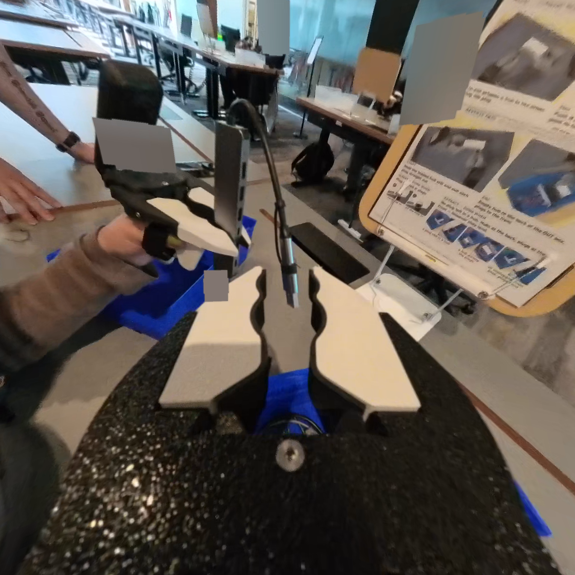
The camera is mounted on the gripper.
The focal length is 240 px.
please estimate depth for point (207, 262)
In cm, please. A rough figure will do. Estimated at 54 centimetres.
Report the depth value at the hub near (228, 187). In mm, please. 201 millimetres from the camera.
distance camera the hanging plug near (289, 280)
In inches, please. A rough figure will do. The camera is 7 inches from the hanging plug near (289, 280).
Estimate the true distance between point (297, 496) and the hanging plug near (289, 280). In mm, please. Estimated: 149 millimetres.
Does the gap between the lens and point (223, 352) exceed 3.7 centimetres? Yes
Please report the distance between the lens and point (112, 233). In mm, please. I'd estimate 251 millimetres.
